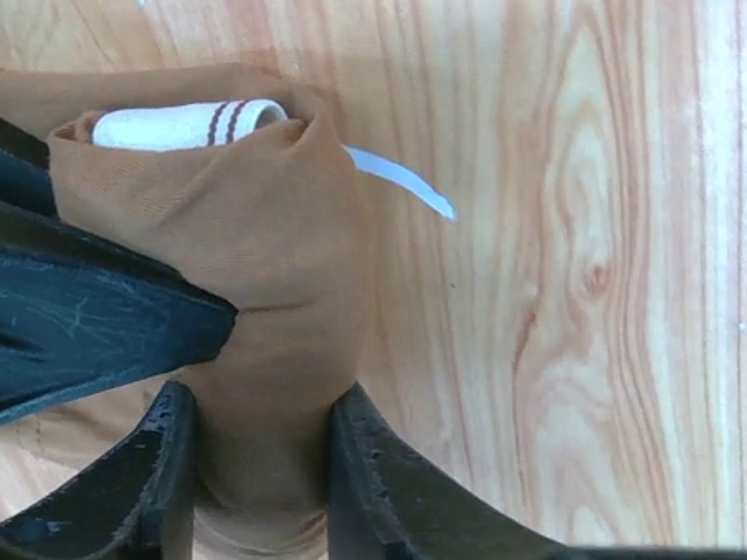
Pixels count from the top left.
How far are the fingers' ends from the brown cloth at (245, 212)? About 45 mm straight-line.
